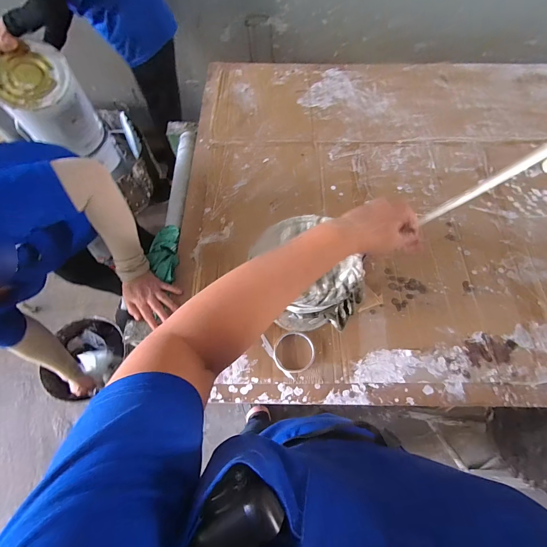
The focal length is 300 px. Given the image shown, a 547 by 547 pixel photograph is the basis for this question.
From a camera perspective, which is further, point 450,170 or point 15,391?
point 15,391

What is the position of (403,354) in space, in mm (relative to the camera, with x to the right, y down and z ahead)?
(266, 166, 611)

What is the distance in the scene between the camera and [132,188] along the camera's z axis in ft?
5.010

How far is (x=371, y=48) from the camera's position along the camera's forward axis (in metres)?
1.548

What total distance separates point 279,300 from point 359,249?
0.113 m

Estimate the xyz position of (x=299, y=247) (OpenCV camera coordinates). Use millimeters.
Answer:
(28, -28, 322)

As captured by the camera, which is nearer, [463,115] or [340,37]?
[463,115]

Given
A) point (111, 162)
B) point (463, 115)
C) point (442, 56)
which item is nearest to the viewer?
point (463, 115)

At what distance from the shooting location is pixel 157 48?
1.125 meters

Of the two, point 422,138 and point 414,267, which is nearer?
point 414,267

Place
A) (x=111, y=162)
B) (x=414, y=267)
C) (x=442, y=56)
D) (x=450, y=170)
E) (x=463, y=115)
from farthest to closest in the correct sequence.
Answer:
(x=442, y=56) → (x=111, y=162) → (x=463, y=115) → (x=450, y=170) → (x=414, y=267)

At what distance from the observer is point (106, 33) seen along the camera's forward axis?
105.6cm

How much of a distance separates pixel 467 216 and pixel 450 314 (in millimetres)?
274

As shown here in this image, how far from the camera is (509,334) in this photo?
62.6 cm

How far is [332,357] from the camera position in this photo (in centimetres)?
60.8

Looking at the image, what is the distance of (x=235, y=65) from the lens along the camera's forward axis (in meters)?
0.993

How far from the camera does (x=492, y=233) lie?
28.58 inches

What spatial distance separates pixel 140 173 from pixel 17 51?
23.56 inches

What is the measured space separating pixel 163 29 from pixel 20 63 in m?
0.504

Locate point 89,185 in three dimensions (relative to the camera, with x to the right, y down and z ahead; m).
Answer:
(-0.342, -0.164, 0.553)

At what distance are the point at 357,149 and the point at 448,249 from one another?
0.369m

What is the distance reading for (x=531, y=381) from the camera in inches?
23.20

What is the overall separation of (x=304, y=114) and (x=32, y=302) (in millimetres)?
1482
